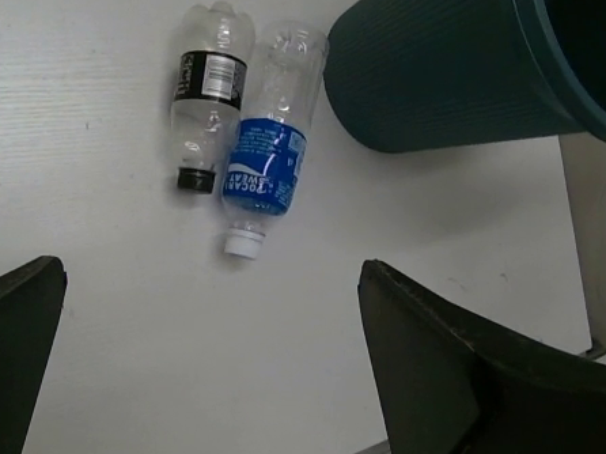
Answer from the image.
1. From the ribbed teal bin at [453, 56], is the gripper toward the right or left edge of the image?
Left.
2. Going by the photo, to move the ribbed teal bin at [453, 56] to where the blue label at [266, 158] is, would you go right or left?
Left.
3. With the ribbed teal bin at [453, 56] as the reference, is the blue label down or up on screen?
Down.
